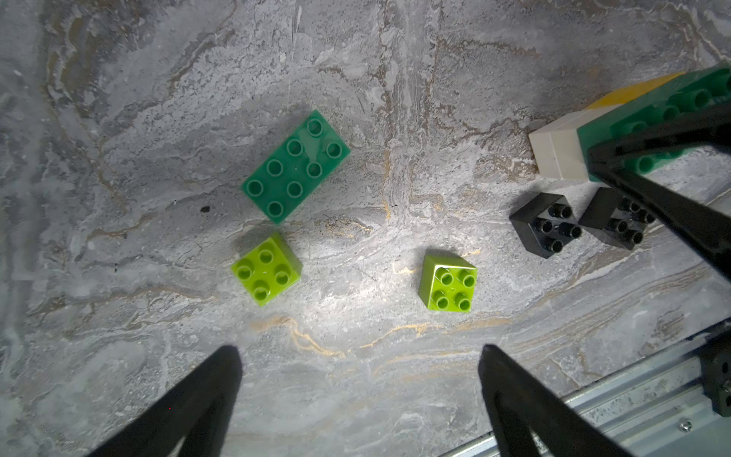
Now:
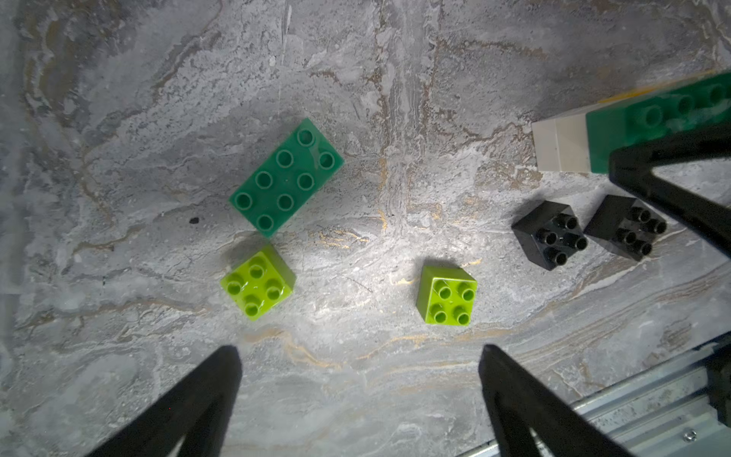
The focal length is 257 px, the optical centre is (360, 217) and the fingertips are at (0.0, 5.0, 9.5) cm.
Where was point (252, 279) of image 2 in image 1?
[261, 264]
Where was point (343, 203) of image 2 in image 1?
[349, 194]
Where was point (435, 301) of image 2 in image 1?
[437, 288]
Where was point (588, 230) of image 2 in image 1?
[582, 221]
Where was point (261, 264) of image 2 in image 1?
[270, 249]
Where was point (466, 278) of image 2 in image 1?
[467, 266]
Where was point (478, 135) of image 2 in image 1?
[476, 129]
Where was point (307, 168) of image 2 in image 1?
[316, 157]
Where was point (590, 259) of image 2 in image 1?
[585, 249]
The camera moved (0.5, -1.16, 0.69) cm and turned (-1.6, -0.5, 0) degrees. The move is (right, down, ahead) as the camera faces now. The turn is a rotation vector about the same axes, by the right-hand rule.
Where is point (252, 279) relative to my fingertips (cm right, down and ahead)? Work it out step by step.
Match in image 1: (261, 264)
Lens distortion: small
Without the rotation = (261, 264) rotated by (1.6, 0.5, 0) degrees = (264, 256)
Disparity in y = 256 − 279 = -23 px
Pixels from centre = 256 − 217 = 39 px
Depth = (focal length × move down − pixels from centre × move ahead) ÷ disparity = (257 × (-1.16) − 39 × 0.69) ÷ (-23) = (-298.12 − 26.91) ÷ (-23) = -325.03 ÷ (-23) = 14.1 cm
Right of the camera ≈ -6.0 cm
Down from the camera ≈ 3.2 cm
Offset = (right, down, depth) − fingertips = (-6.0, 3.2, 14.1) − (0.0, 5.0, 9.5) = (-6.0, -1.8, 4.6) cm
Between the fingers? no
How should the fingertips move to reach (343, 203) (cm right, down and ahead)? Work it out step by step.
Match in image 1: (349, 194)
Lens distortion: small
Without the rotation = (349, 194) rotated by (1.6, 0.5, 0) degrees = (351, 187)
Disparity in y = 187 − 203 = -16 px
Pixels from centre = 187 − 217 = -30 px
Depth = (focal length × move down − pixels from centre × move ahead) ÷ disparity = (257 × (-1.16) − (-30) × 0.69) ÷ (-16) = (-298.12 − (-20.7)) ÷ (-16) = -277.42 ÷ (-16) = 17.3 cm
Right of the camera = (x − centre x) × depth ÷ focal length = (343 − 360) × 17.3 ÷ 257 = -1.1 cm
Down from the camera = (y − centre y) × depth ÷ focal length = (203 − 217) × 17.3 ÷ 257 = -0.9 cm
Offset = (right, down, depth) − fingertips = (-1.1, -0.9, 17.3) − (0.0, 5.0, 9.5) = (-1.1, -5.9, 7.8) cm
Between the fingers? no
